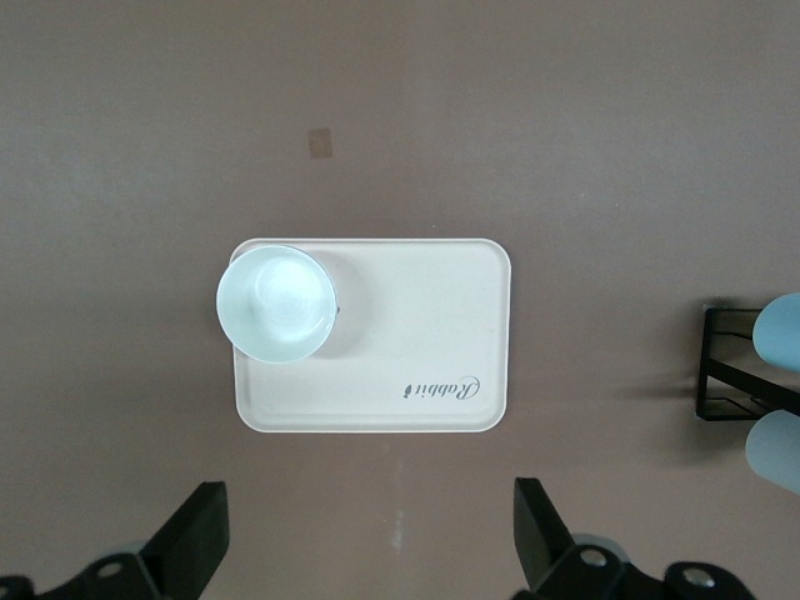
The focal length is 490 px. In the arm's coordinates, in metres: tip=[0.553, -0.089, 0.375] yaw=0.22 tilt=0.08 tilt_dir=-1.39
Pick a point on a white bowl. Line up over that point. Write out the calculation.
White bowl: pixel (276, 294)
Where the gripper would land: (395, 303)
Offset right in the picture ≈ -0.128 m
Offset up in the picture ≈ 0.016 m
Picture right, in the arm's axes = (cos(yaw), sin(yaw)) = (cos(0.22), sin(0.22)) = (0.976, 0.218)
Picture up, in the arm's axes = (-sin(yaw), cos(yaw)) = (-0.218, 0.976)
Move = offset right · picture right + offset up · picture up = -0.128 · (0.976, 0.218) + 0.016 · (-0.218, 0.976) = (-0.128, -0.012) m
New position = tip + move = (0.553, -0.089) + (-0.128, -0.012) = (0.425, -0.101) m
Distance to move = √((-0.128)² + (-0.012)²) = 0.129 m
Lined up before moving (within 0.02 m)? 0.129 ≥ 0.02, so no
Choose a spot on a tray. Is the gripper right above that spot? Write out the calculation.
Tray: pixel (413, 359)
Where the gripper would land: (395, 303)
Offset right in the picture ≈ 0.018 m
Offset up in the picture ≈ -0.065 m
Picture right, in the arm's axes = (cos(yaw), sin(yaw)) = (cos(0.22), sin(0.22)) = (0.976, 0.218)
Picture up, in the arm's axes = (-sin(yaw), cos(yaw)) = (-0.218, 0.976)
Move = offset right · picture right + offset up · picture up = 0.018 · (0.976, 0.218) + (-0.065) · (-0.218, 0.976) = (0.032, -0.060) m
New position = tip + move = (0.553, -0.089) + (0.032, -0.060) = (0.585, -0.149) m
Distance to move = √(0.032² + (-0.060)²) = 0.068 m
Lined up (within 0.02 m)? 0.068 ≥ 0.02, so no
